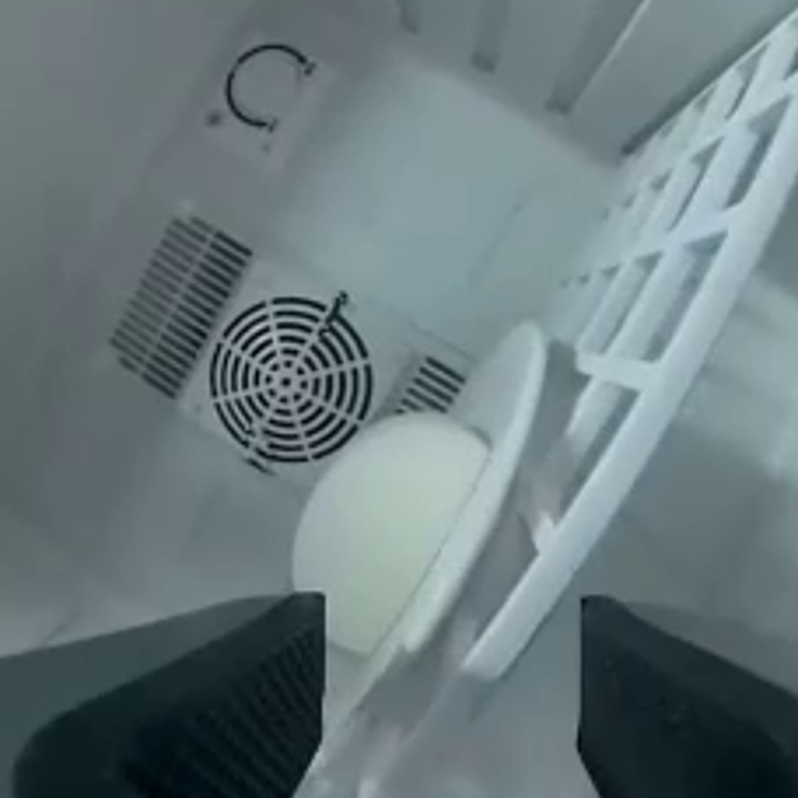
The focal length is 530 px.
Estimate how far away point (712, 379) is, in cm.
25.6
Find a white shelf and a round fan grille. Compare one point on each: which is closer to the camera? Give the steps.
White shelf: at (733, 169), depth: about 10.9 cm
Round fan grille: at (285, 369), depth: about 24.7 cm
Depths: 10.9 < 24.7
Closer: white shelf
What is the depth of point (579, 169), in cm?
24.9
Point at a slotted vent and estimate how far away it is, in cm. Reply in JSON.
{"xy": [173, 302], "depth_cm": 25.5}
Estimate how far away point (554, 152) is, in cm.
24.9
